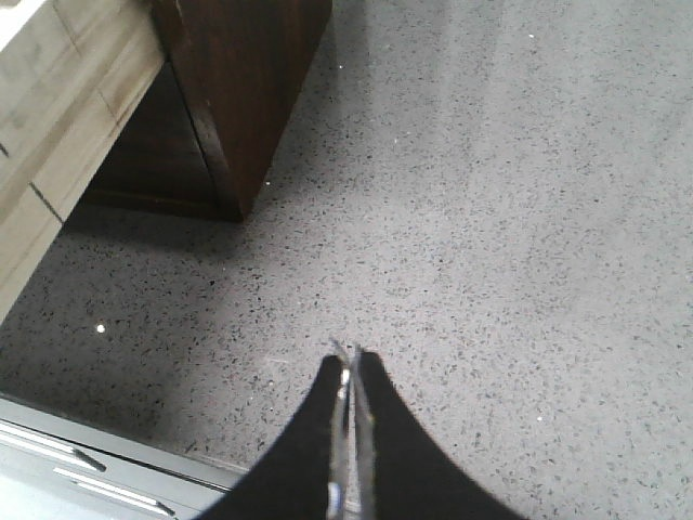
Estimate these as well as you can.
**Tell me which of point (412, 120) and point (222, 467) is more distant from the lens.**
Point (412, 120)

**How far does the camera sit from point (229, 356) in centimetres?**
28.1 cm

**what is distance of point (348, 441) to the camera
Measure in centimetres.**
9.7 cm

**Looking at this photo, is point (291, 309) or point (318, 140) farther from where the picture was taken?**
Point (318, 140)

